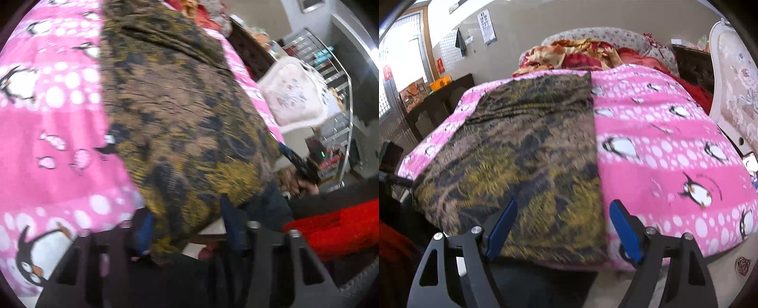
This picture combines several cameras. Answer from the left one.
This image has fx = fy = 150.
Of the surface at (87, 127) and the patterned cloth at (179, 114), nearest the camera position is the surface at (87, 127).
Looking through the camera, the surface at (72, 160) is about 8.0 cm away.
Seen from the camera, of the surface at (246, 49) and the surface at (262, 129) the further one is the surface at (246, 49).
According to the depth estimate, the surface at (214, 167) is 16.9 cm from the camera.
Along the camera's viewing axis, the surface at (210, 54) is 33.3 cm out.
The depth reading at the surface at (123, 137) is 11.6 cm.
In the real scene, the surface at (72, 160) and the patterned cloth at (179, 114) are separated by 12.9 cm, point to point.
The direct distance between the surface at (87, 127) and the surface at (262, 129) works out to 42.2 cm.
